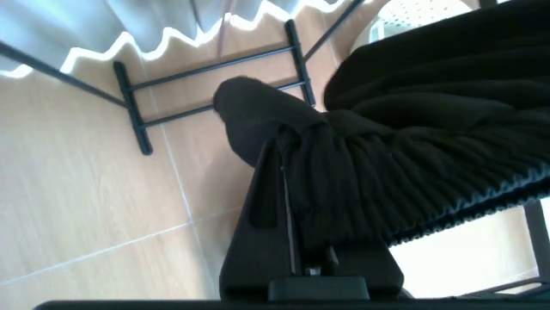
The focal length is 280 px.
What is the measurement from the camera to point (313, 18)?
1.300 metres

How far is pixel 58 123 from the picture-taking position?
3.764 feet

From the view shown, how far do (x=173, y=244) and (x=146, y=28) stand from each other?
86.5 cm

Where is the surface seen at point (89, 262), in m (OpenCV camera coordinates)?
(-0.750, 0.445, 1.150)

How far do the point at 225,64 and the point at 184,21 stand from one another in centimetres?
25.7

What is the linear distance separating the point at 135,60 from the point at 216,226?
0.787m

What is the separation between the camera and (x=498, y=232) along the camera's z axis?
150.0 centimetres

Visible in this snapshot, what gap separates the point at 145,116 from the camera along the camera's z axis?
3.923ft

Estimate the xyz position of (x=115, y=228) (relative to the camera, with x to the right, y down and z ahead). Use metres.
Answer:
(-0.655, 0.312, 1.172)

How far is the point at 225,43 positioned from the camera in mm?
1246

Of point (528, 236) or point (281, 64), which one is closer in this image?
point (281, 64)

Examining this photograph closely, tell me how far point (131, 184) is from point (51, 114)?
16.65 inches

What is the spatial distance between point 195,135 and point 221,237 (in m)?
0.458

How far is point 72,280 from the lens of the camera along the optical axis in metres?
1.136

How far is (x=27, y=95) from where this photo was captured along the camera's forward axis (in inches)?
44.50

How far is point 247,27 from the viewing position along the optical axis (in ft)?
4.134

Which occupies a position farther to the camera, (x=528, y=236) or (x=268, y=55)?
(x=528, y=236)

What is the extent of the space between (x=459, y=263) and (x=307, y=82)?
1232mm

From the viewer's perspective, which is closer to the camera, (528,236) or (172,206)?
(172,206)

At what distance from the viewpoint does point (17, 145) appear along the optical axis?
1.124 m

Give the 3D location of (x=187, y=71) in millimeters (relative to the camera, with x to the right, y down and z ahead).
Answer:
(-365, -358, 1219)
